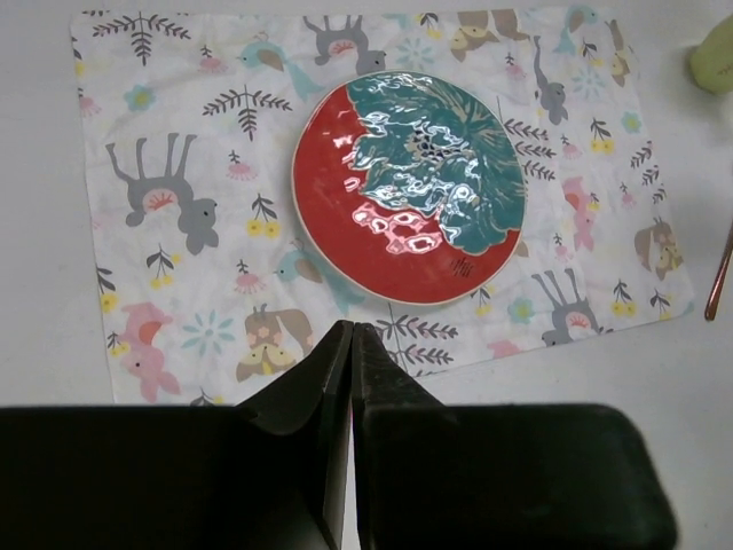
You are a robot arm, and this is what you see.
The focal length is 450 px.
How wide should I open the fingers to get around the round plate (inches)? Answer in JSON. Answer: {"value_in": 8.3}
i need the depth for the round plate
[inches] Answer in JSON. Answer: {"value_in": 16.1}
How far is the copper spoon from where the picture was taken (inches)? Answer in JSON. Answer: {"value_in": 18.6}
